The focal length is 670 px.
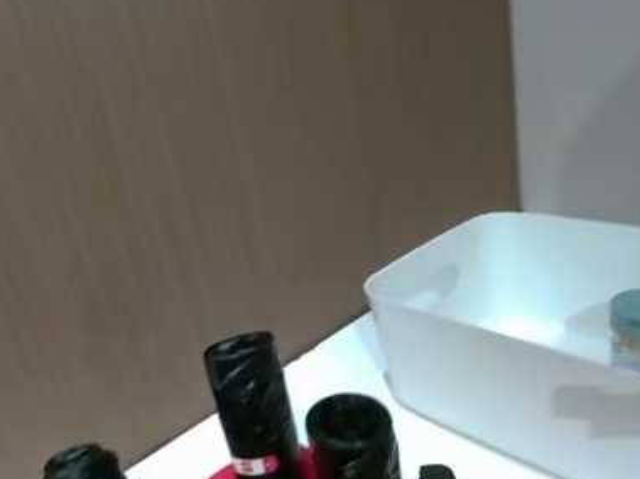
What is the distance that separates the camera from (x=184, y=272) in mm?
585

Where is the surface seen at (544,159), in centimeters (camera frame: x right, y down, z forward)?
(29.1, -10.4, 90.8)

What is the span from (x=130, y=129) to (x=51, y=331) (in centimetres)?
17.4

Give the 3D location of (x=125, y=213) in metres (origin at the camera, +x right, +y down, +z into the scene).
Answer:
(-0.159, -0.021, 0.536)

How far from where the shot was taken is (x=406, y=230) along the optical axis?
795 mm

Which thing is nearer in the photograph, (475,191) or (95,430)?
(95,430)

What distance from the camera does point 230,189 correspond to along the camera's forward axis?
608 millimetres

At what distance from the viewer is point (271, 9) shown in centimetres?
61.0

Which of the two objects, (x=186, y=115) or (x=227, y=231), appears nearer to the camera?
(x=186, y=115)

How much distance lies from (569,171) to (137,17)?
596 mm

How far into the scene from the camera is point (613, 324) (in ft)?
1.75

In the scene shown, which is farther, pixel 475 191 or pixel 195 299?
pixel 475 191

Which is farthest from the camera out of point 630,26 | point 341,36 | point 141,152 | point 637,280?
point 630,26

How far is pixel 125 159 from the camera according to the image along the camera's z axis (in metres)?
0.53

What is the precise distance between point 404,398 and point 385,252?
0.737 feet

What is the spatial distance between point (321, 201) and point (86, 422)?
31.6 cm

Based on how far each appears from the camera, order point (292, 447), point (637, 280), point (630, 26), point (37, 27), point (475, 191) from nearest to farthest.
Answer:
point (292, 447) < point (37, 27) < point (637, 280) < point (630, 26) < point (475, 191)

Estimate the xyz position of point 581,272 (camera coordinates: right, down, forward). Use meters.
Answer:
(0.234, 0.031, 0.621)

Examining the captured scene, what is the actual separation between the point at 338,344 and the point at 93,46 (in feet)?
1.27

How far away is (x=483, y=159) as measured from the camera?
0.88 m

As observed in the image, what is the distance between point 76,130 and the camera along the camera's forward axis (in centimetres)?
49.8

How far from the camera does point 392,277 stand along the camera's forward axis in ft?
1.94

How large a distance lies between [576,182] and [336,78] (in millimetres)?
385
